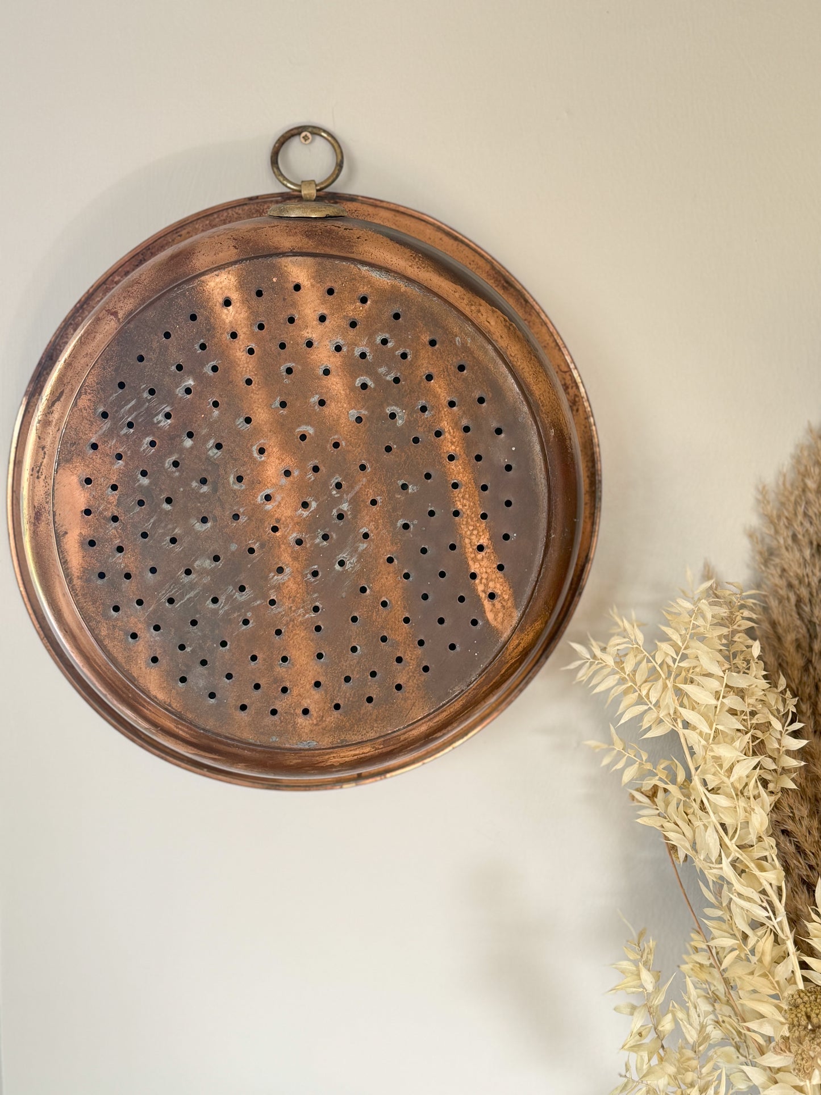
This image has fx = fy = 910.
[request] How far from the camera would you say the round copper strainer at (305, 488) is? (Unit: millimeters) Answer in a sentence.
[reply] In this image, the depth of the round copper strainer at (305, 488) is roughly 403 millimeters.
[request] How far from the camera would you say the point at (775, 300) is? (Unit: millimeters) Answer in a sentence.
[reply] In this image, the depth of the point at (775, 300) is roughly 433 millimeters.
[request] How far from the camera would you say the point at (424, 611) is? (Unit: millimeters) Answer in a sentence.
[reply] In this image, the depth of the point at (424, 611) is roughly 403 millimeters.
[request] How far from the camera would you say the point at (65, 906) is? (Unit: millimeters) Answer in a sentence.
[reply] In this image, the depth of the point at (65, 906) is roughly 447 millimeters.
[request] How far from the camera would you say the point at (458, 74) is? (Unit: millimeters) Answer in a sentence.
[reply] In this image, the depth of the point at (458, 74) is roughly 420 millimeters.
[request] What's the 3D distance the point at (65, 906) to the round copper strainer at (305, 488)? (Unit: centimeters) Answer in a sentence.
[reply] The round copper strainer at (305, 488) lies at a distance from the point at (65, 906) of about 24.0 centimeters.
